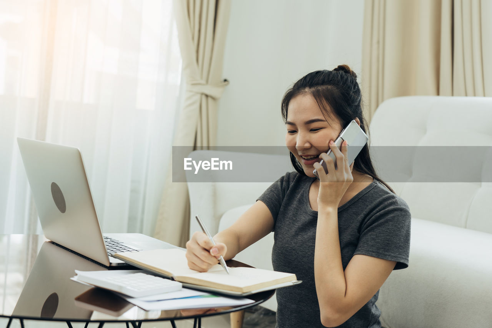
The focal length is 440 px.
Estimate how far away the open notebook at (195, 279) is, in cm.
68.8
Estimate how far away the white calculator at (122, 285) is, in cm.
63.1
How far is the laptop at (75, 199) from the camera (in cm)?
82.4
